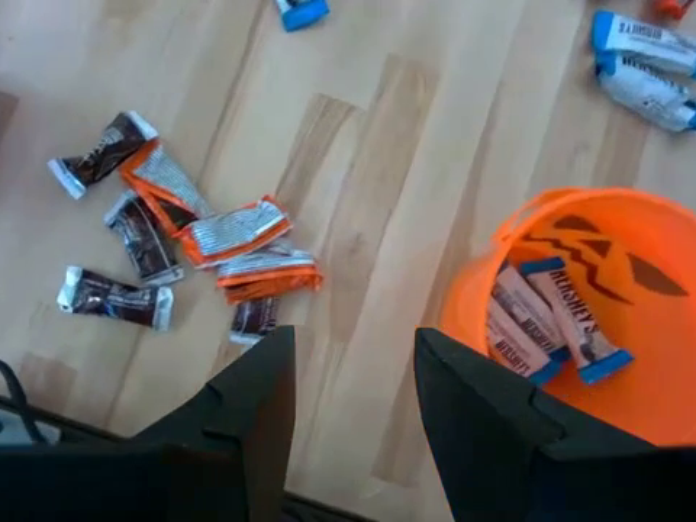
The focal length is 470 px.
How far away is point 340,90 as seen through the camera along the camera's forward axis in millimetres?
353

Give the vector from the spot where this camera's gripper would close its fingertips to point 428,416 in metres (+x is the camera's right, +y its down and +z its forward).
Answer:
(0.014, 0.012, -0.012)

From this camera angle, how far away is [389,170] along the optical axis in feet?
1.16

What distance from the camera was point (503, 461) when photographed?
68 mm

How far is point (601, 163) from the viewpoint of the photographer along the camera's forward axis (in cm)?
37.5

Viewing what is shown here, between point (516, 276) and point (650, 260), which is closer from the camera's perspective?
point (650, 260)

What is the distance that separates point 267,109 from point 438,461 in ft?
1.00

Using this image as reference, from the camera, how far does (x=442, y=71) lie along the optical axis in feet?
1.19

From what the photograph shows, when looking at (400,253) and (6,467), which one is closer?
(6,467)

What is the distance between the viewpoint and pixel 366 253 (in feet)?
1.14

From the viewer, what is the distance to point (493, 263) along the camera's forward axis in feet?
0.78

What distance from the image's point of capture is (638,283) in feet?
1.02

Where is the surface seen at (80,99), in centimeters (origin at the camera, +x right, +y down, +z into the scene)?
(-19.5, -11.8, 32.8)

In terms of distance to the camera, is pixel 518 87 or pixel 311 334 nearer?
pixel 311 334

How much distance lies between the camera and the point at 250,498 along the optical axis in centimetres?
6.1

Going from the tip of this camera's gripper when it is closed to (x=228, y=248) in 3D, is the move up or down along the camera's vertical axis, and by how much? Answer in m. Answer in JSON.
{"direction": "up", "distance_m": 0.028}

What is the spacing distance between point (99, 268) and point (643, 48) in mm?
435

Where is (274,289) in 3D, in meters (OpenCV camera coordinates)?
(-0.050, 0.019, 0.314)

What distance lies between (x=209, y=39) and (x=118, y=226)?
0.506ft

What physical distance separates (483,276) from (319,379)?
0.489 ft

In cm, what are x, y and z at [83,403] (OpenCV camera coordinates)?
(-18.6, 10.0, 31.4)

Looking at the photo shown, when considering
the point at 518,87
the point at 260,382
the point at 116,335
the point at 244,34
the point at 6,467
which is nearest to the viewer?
the point at 6,467

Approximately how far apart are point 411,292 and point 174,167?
0.19 meters

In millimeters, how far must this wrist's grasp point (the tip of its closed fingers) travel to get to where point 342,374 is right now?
237

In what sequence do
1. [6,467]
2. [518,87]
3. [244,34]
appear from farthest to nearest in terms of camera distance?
[518,87]
[244,34]
[6,467]

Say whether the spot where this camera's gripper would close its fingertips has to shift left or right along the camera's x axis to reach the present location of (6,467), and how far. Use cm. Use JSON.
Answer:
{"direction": "left", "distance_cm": 2.8}
